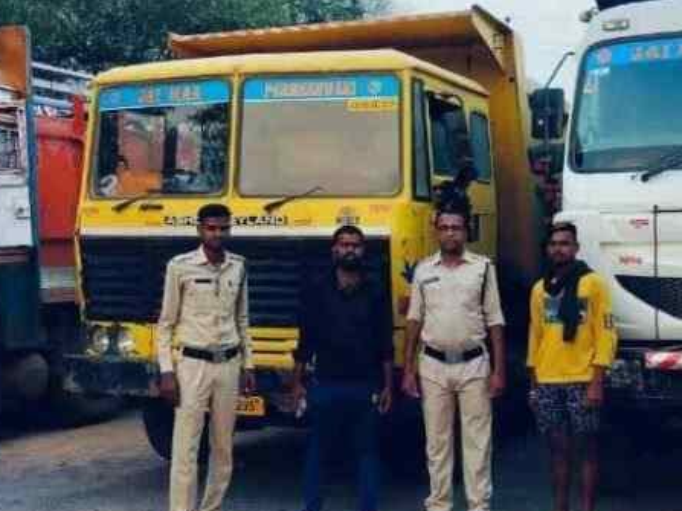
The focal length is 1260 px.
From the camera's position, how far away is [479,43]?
8486mm

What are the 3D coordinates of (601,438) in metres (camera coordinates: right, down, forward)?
(1.57, 1.10, 7.52)

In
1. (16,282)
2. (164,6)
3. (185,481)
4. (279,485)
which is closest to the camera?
(185,481)

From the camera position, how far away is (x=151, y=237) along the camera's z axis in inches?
285

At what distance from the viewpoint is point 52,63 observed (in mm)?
19765

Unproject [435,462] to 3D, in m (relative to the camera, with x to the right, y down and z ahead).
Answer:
(0.50, 1.09, 6.62)

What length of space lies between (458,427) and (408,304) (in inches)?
40.4

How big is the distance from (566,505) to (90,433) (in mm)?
5082

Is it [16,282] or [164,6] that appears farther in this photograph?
[164,6]

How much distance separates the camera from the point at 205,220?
646cm

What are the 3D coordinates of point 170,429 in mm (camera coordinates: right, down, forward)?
(-1109, 1130, 8200)

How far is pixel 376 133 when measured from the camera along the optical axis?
7.09 m

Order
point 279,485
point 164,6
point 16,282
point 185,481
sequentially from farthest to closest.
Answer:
point 164,6 > point 16,282 > point 279,485 > point 185,481

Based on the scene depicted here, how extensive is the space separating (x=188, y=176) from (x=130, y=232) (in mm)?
467

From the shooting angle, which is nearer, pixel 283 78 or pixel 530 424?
pixel 283 78

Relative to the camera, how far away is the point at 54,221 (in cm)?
1007

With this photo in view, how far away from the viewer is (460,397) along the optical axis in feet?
21.6

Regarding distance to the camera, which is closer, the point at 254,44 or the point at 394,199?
the point at 394,199

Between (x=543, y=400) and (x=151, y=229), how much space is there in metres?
2.44

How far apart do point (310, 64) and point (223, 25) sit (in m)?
13.8

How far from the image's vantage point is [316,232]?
6.92 m

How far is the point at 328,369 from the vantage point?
21.6ft

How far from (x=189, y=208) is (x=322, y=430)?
4.99 feet
